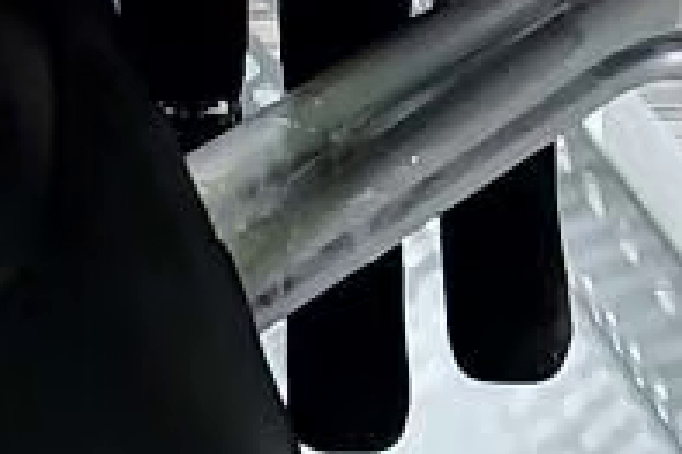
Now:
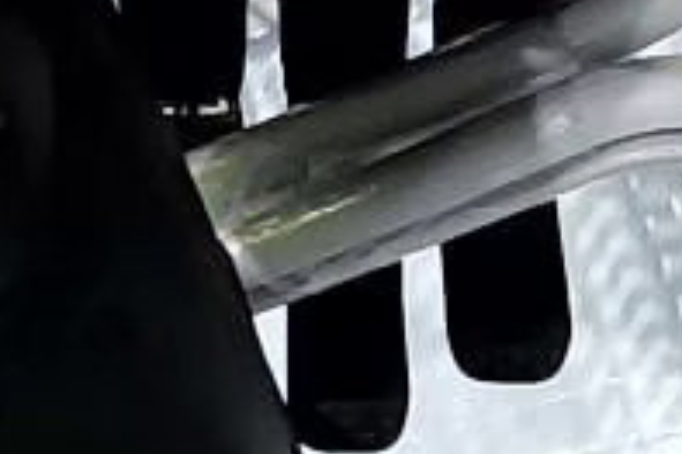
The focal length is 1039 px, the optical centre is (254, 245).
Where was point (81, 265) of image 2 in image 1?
on the gripper
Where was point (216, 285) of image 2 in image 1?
on the gripper
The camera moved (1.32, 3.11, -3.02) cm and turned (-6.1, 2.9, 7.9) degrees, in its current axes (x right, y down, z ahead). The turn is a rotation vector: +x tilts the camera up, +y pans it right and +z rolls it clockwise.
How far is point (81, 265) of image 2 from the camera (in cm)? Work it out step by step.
In image 1: it moves with the camera, so can't triangulate
Estimated depth ≈ 6.2 cm
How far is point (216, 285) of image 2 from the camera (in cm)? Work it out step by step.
In image 1: it moves with the camera, so can't triangulate
Estimated depth ≈ 7.5 cm
